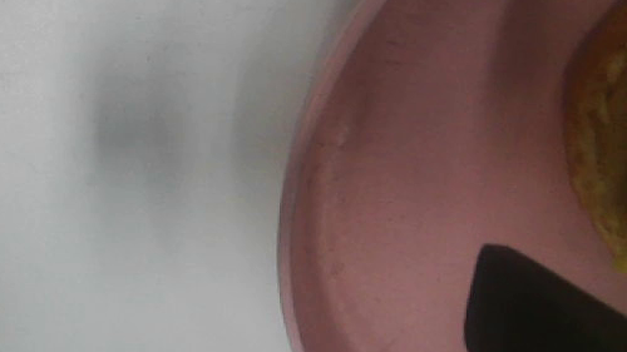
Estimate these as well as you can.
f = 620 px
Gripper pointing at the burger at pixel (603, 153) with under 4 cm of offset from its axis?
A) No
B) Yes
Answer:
A
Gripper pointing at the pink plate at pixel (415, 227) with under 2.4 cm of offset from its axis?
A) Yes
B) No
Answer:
B
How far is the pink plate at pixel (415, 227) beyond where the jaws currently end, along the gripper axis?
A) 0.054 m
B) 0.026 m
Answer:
A
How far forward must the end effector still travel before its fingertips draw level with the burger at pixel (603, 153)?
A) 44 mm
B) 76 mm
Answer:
A
